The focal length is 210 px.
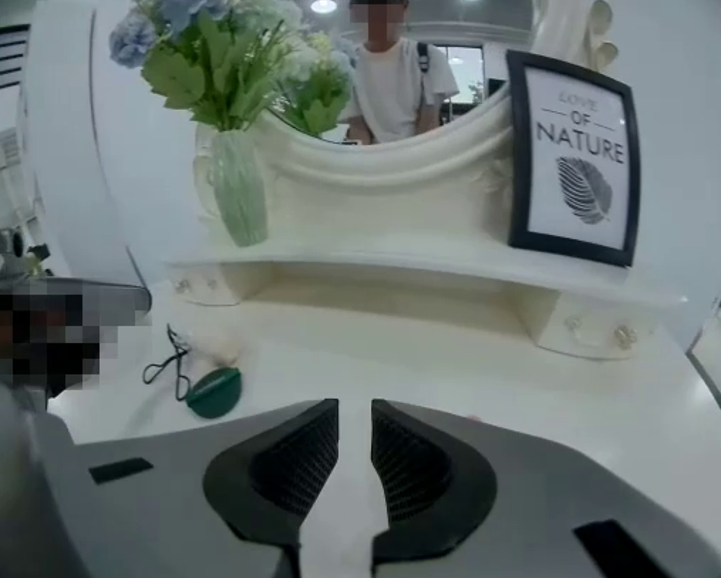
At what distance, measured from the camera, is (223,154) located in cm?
17.6

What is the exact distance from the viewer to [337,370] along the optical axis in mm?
189

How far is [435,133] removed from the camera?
0.202 meters

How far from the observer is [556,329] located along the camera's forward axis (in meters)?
0.167

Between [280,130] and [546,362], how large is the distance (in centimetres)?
40.9

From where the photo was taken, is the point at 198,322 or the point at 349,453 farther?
the point at 198,322

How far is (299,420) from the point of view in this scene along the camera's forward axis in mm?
83

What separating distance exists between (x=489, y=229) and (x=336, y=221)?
0.664ft

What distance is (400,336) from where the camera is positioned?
0.224 meters

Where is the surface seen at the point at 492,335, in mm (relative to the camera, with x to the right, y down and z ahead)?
(144, 50, 210)

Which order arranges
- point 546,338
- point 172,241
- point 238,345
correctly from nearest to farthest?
1. point 546,338
2. point 238,345
3. point 172,241

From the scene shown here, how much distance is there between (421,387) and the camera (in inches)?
6.60

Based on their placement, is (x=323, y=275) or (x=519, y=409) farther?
(x=323, y=275)

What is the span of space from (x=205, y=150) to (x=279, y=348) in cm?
35.6

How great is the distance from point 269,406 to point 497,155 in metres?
0.340

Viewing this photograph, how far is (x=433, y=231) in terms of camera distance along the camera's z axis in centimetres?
24.6

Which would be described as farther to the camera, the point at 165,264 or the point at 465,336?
the point at 165,264

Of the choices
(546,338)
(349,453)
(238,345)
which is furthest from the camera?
(238,345)

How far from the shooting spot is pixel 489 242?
20.0 cm

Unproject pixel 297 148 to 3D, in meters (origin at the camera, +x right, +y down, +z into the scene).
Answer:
(-0.080, -0.180, 0.243)

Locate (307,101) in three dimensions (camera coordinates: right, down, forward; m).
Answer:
(-0.083, -0.298, 0.276)

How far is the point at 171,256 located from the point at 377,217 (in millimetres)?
305

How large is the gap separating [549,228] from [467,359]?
0.151m
